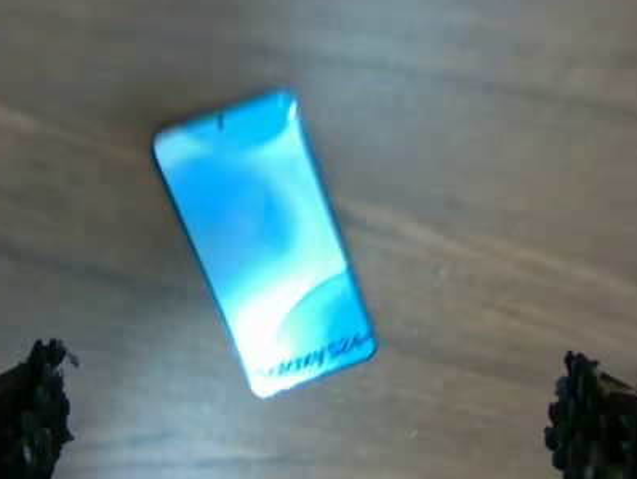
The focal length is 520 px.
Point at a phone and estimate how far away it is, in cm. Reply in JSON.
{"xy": [236, 161], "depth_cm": 25.6}
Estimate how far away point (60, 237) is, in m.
0.265
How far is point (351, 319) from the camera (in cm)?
28.3
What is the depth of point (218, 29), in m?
0.249
